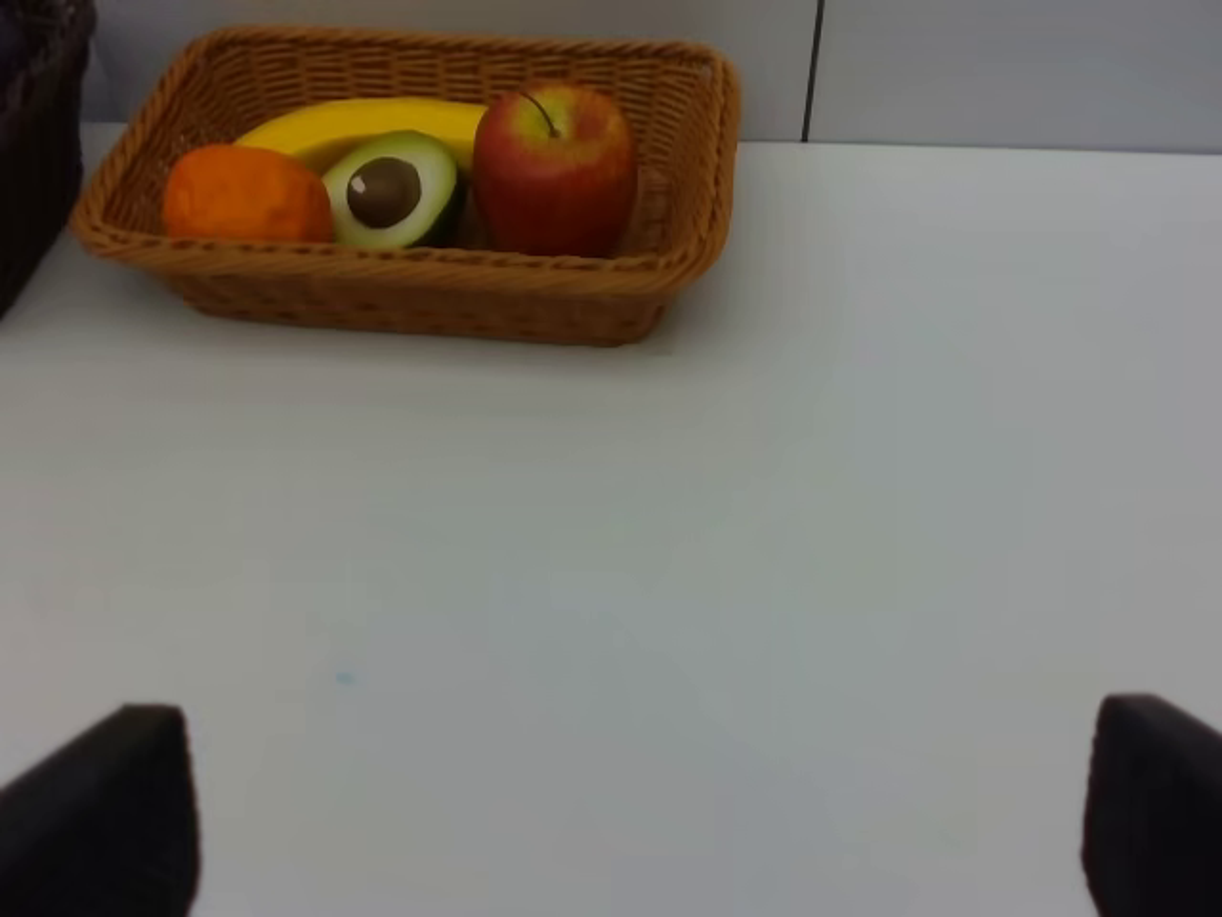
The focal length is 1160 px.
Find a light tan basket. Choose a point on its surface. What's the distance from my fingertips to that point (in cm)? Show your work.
Where the fingertips would meet: at (639, 750), depth: about 12.0 cm
Light tan basket: at (249, 75), depth: about 66.2 cm
Ahead = object depth - fingertip depth = 66.2 - 12.0 = 54.2 cm
Right of the fingertips: about -20.9 cm
Down from the fingertips: about -24.7 cm
Straight-line distance = sqrt(ahead^2 + right^2 + down^2) = sqrt(54.2^2 + (-20.9)^2 + (-24.7)^2) = 63.1 cm
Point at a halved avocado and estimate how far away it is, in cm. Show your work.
Location: (396, 190)
Edge pixels: (328, 196), (465, 184)
Apparent size = sqrt((465 - 328)^2 + (196 - 184)^2) = 138 px
Actual size: about 6.8 cm
Distance = focal length * actual size / apparent size = 1160 * 6.8 / 138 = 57.2 cm
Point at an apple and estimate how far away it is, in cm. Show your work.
Location: (554, 172)
Edge pixels: (474, 166), (636, 172)
Apparent size = sqrt((636 - 474)^2 + (172 - 166)^2) = 162 px
Actual size: about 7.8 cm
Distance = focal length * actual size / apparent size = 1160 * 7.8 / 162 = 55.9 cm
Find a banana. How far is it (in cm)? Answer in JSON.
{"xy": [316, 134], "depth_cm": 60.2}
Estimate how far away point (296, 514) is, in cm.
49.8
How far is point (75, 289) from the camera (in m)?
0.592
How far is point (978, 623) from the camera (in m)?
0.470
